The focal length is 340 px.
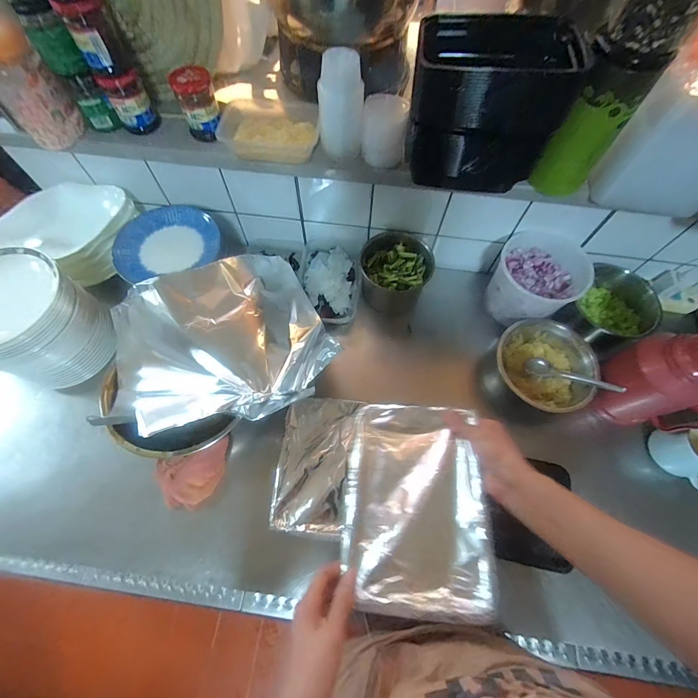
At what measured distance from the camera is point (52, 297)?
0.567 metres

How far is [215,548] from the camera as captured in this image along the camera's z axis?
1.947ft

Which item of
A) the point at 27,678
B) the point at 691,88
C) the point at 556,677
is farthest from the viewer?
the point at 27,678

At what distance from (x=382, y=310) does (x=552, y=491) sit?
1.594 feet

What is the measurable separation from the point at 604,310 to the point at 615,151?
34.6 cm

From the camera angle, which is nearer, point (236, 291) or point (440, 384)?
point (236, 291)

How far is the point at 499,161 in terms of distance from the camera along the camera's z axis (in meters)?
0.565

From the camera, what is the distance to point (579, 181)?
56.5cm

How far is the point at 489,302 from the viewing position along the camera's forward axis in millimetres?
776

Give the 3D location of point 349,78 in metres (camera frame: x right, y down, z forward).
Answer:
(0.001, -0.415, 0.523)

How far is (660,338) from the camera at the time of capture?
59.6 cm

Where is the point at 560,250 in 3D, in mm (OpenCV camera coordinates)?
(446, -209, 720)

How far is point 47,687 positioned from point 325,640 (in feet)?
4.577

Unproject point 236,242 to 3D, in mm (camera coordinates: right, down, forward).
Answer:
(-273, -258, 826)

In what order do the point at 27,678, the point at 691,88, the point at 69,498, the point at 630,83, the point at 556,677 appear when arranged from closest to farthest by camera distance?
the point at 556,677 → the point at 630,83 → the point at 691,88 → the point at 69,498 → the point at 27,678

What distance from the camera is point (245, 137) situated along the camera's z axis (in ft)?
1.967

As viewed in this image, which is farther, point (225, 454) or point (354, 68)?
point (225, 454)

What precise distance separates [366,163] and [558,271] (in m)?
0.461

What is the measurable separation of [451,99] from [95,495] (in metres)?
0.929

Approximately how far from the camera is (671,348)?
1.842 feet

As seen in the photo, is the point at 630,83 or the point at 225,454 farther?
the point at 225,454

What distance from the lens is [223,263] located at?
25.61 inches

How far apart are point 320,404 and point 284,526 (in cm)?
21.7
